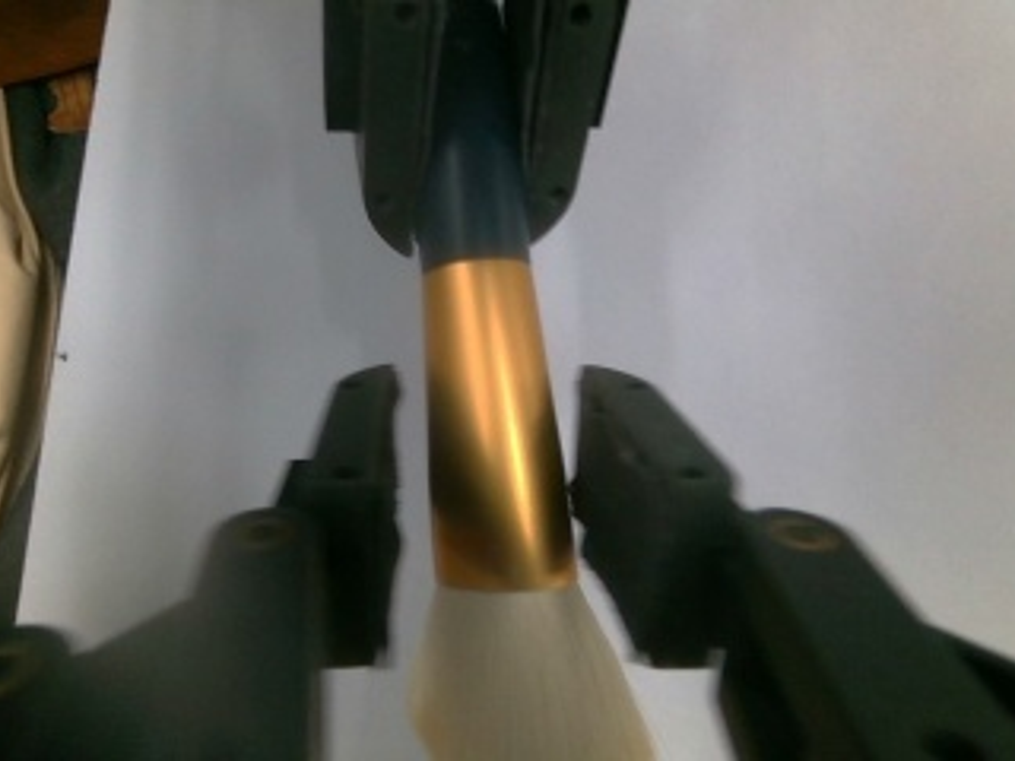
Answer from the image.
The real-world length of the gold ferrule comes to approximately 40 mm.
The gold ferrule has a width of 16 mm.
